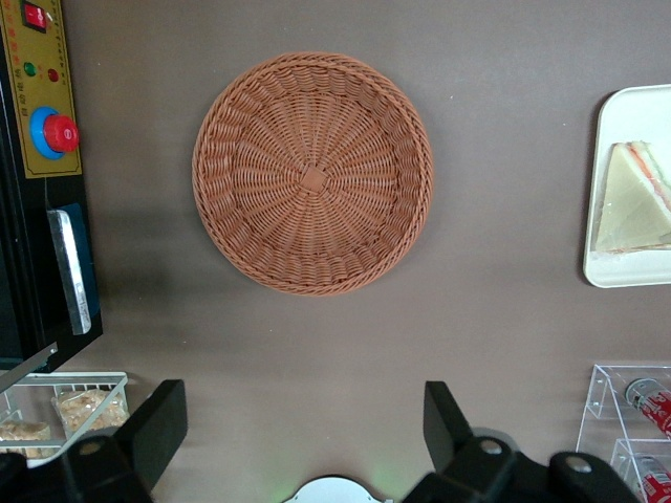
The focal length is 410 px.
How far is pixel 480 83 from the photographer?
1.661ft

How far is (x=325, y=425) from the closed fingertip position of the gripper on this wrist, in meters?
0.55

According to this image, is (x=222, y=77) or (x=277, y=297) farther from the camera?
(x=277, y=297)

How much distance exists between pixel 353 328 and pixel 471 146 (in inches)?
11.95

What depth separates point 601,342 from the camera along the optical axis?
609 mm

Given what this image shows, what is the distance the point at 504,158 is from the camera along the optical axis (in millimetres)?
533

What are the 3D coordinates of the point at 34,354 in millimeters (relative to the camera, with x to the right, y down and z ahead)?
(-342, 110, 454)

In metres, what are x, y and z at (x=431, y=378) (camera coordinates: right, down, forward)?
(0.145, 0.190, 0.632)

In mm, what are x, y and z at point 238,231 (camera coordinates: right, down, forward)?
(-133, -35, 540)

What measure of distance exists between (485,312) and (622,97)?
32.7 centimetres

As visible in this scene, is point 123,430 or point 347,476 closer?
point 123,430

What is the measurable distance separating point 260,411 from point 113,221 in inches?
14.35

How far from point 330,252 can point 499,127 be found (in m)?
0.27

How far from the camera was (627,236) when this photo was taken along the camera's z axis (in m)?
0.51

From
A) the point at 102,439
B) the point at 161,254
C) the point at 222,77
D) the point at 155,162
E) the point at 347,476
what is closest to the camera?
the point at 102,439

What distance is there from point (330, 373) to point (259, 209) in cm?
27.7

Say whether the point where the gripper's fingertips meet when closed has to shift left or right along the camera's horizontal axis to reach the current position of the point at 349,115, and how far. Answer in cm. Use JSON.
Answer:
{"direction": "right", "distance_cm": 2.6}

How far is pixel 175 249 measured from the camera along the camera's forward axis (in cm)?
57.7

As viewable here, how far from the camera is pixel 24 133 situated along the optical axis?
0.42m

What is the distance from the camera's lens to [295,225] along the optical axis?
1.801 ft

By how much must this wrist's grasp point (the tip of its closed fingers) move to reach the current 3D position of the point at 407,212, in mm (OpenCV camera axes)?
(99, -109, 353)

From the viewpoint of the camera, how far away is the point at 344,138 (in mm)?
512

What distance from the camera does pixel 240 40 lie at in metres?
0.50

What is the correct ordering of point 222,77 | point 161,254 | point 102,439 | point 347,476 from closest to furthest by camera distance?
point 102,439, point 222,77, point 161,254, point 347,476

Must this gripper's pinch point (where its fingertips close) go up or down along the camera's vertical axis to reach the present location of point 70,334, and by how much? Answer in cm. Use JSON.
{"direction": "down", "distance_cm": 4.5}

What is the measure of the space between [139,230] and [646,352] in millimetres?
769

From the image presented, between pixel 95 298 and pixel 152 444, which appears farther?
pixel 95 298
